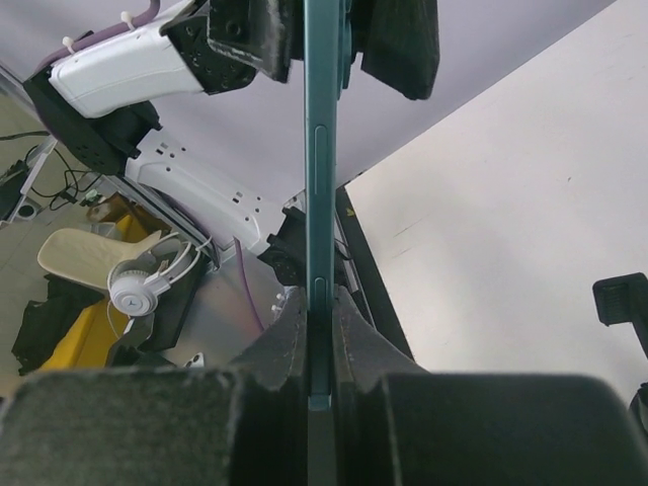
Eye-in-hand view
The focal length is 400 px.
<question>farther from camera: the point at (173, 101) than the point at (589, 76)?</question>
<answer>Yes.</answer>
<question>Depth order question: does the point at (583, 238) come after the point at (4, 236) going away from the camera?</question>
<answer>No.</answer>
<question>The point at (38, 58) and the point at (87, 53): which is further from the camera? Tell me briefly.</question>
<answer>The more distant is the point at (38, 58).</answer>
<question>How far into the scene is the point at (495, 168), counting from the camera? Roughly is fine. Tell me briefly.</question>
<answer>Around 58 cm.</answer>
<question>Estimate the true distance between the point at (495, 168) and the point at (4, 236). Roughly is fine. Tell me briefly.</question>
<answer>Around 306 cm, point to point.</answer>
